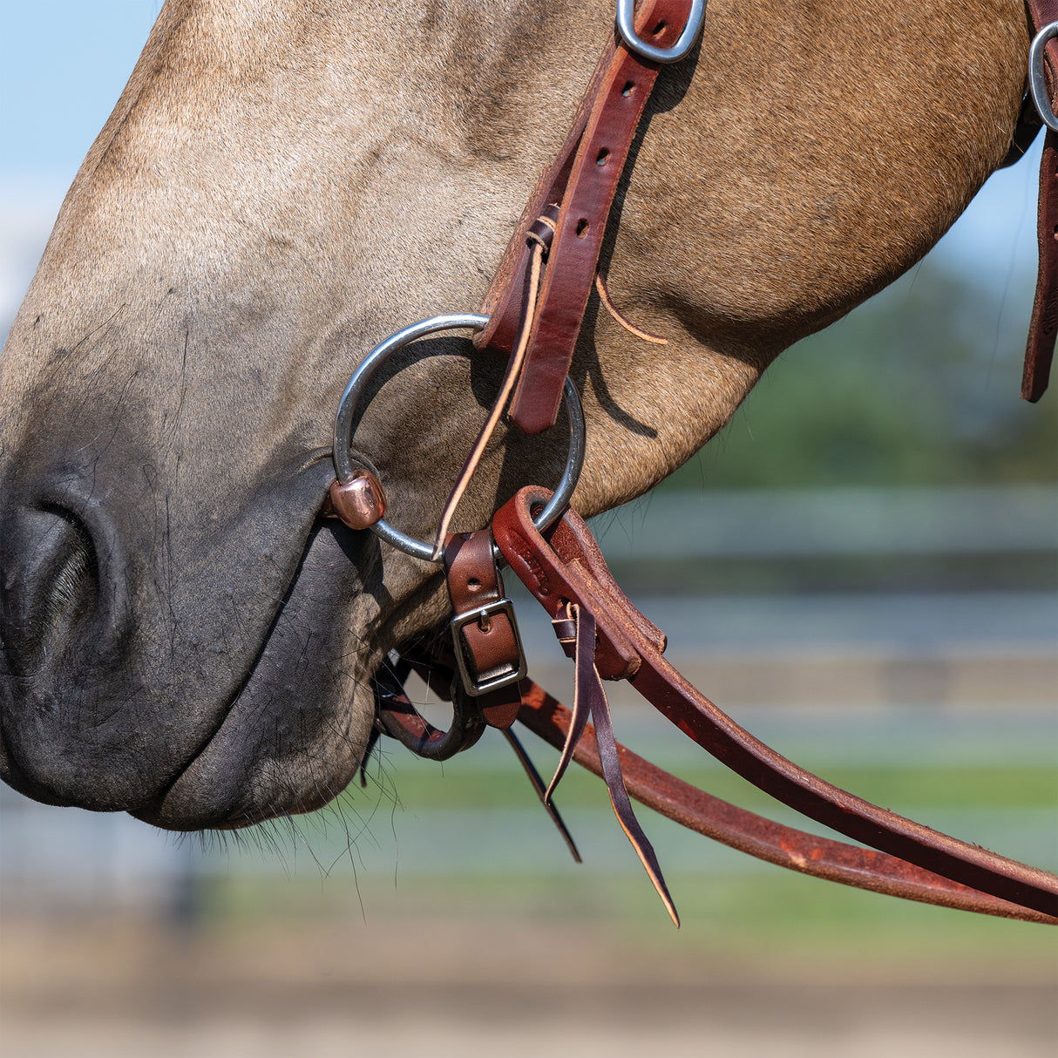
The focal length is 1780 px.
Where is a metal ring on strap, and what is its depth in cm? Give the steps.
Location: (370, 369)
Edge pixels: (342, 393), (579, 475)
Size in the image = √((579 - 342)² + (475 - 393)²) = 251 px
Physical size ≈ 7.5 cm
Distance from the camera = focal length × physical size / size in the image = 1780 × 7.5 / 251 = 53.2 cm
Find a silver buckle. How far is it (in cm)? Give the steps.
Location: (461, 653)
Edge pixels: (485, 603), (488, 692)
Size in the image = √((488 - 485)² + (692 - 603)²) = 89 px
Physical size ≈ 2.7 cm
Distance from the camera = focal length × physical size / size in the image = 1780 × 2.7 / 89 = 54.0 cm
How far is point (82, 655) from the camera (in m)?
0.53
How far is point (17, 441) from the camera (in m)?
0.53
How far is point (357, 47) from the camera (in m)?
0.53
